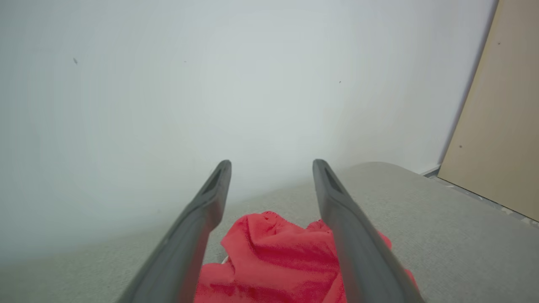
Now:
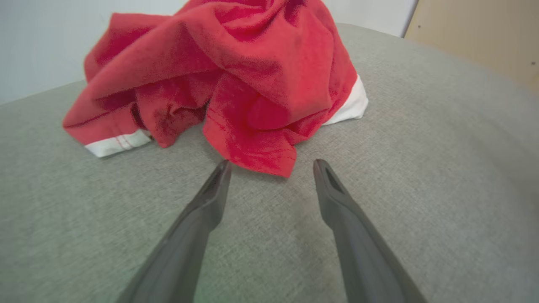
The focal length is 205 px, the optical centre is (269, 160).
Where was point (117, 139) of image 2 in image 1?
out of view
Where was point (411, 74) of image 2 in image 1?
[468, 263]
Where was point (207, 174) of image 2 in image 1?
out of view
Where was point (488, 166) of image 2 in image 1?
out of view
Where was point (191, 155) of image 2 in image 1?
out of view
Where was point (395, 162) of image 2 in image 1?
out of view
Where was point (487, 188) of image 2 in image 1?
out of view
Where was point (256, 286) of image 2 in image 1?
out of view
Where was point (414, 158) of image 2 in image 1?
out of view
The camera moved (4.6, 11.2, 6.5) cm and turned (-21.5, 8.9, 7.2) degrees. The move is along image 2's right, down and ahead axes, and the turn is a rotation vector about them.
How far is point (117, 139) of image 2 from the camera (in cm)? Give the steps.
In image 1: out of view, so can't triangulate
Estimated depth: about 13.6 cm
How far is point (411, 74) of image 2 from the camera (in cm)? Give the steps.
In image 1: (468, 263)
Lens distortion: too large to triangulate
Estimated depth: about 26.8 cm
